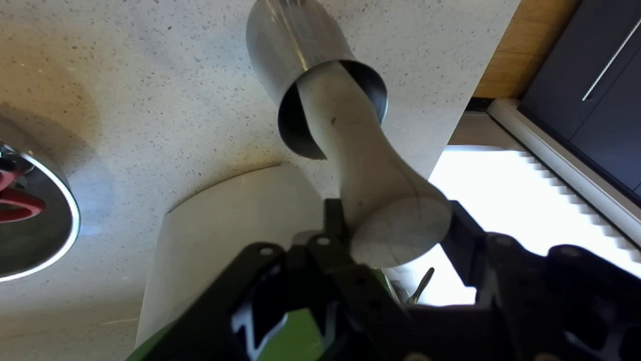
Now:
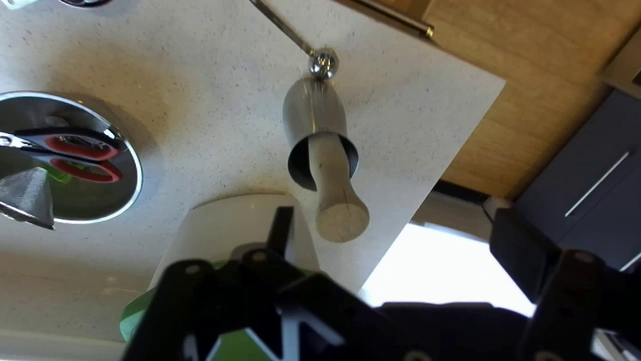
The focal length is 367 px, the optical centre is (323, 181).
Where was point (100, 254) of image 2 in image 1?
[74, 294]
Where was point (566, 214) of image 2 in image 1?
[583, 99]
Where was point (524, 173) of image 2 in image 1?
[526, 66]
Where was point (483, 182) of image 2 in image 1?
[484, 87]
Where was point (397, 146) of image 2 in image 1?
[415, 64]
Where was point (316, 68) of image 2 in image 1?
out of view
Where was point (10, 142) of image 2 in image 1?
out of view
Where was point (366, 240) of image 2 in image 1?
hidden
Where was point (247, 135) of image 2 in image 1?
[207, 99]
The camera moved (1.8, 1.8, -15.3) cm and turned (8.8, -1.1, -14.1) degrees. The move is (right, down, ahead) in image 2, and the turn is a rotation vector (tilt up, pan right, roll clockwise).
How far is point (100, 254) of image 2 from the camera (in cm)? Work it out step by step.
Match in image 1: (74, 294)
Lens distortion: small
With the camera's turn undone = (74, 294) rotated by (-8.8, 1.1, 14.1) degrees = (45, 289)
Shift in x = 45 - 100 = -55 px
Pixels from centre = 45 - 323 = -278 px
Depth = (focal length × move right - pixels from centre × move ahead) / shift = (367 × 1.8 - (-278) × (-15.3)) / (-55) = (660.6 - 4253.4) / (-55) = -3592.8 / (-55) = 65.3 cm
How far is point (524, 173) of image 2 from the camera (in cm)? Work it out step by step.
Match in image 1: (526, 66)
Lens distortion: small
With the camera's turn undone = (526, 66) rotated by (-8.8, 1.1, 14.1) degrees = (545, 176)
Shift in x = 545 - 524 = 21 px
Pixels from centre = 545 - 323 = 222 px
Depth = (focal length × move right - pixels from centre × move ahead) / shift = (367 × 1.8 - 222 × (-15.3)) / 21 = (660.6 - (-3396.6)) / 21 = 4057.2 / 21 = 193.2 cm
